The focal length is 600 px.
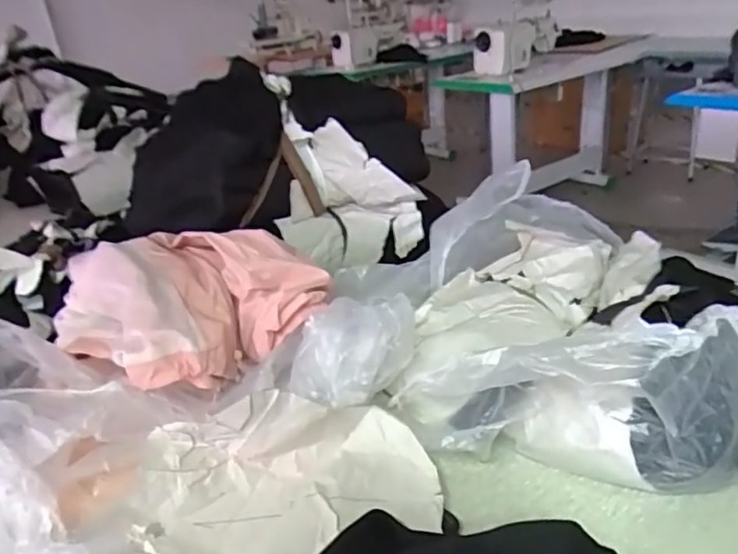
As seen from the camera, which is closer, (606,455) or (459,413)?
(606,455)

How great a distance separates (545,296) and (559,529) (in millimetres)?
352

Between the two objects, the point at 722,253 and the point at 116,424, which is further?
the point at 722,253

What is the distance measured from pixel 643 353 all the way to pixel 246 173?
0.66 metres

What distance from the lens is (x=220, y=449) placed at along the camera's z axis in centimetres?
58.0

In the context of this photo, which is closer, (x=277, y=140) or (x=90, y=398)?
(x=90, y=398)

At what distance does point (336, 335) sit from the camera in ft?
2.00

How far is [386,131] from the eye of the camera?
40.43 inches

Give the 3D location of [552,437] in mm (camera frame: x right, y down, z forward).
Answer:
(179, 156, 588)

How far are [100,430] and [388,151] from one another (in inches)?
26.70

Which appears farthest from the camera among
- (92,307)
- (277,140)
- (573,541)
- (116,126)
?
(116,126)

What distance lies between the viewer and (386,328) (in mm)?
617

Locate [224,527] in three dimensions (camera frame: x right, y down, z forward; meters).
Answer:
(-0.131, 0.225, 0.546)

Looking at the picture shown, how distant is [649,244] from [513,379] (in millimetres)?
383

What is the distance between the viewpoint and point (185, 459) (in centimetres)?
56.2

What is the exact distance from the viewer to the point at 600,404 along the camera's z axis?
551 mm

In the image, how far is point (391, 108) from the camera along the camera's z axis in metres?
1.01

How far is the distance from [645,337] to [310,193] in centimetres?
57.9

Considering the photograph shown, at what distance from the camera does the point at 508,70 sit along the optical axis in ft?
8.81

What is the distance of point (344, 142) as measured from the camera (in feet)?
3.07

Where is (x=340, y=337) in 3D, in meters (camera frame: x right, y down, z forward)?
(-0.028, 0.061, 0.612)

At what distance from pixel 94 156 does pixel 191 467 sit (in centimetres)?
115.0

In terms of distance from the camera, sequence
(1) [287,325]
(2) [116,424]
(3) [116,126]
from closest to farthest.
1. (2) [116,424]
2. (1) [287,325]
3. (3) [116,126]
